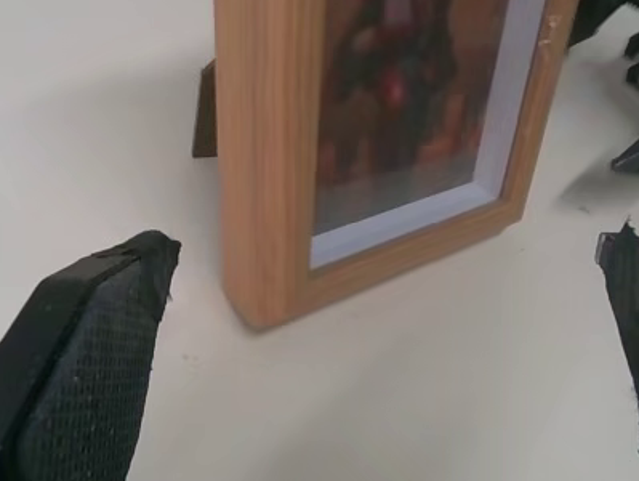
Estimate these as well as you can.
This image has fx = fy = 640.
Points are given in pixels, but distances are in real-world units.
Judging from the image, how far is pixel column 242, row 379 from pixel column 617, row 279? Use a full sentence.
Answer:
The distance separating pixel column 242, row 379 and pixel column 617, row 279 is roughly 4.5 inches.
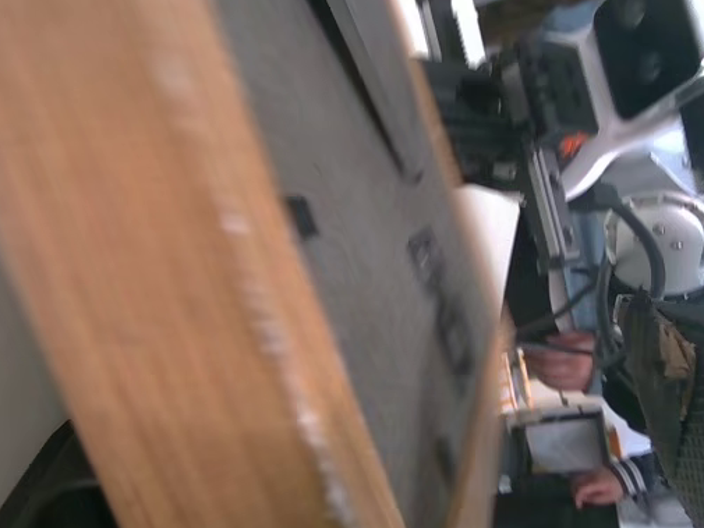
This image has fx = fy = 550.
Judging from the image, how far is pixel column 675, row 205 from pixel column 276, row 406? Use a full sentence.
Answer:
The distance separating pixel column 675, row 205 and pixel column 276, row 406 is roughly 10.1 inches.
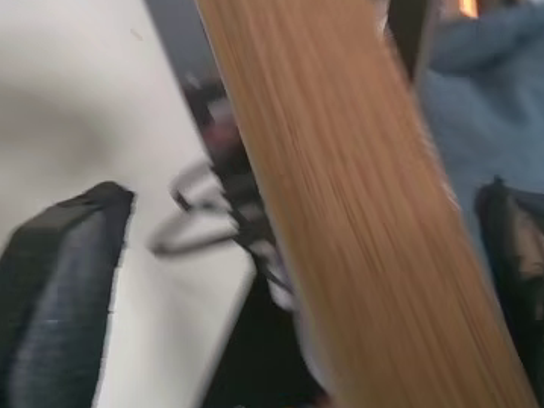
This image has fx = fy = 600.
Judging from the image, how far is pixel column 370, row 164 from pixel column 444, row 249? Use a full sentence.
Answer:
The distance separating pixel column 370, row 164 and pixel column 444, row 249 is roughly 0.7 inches.
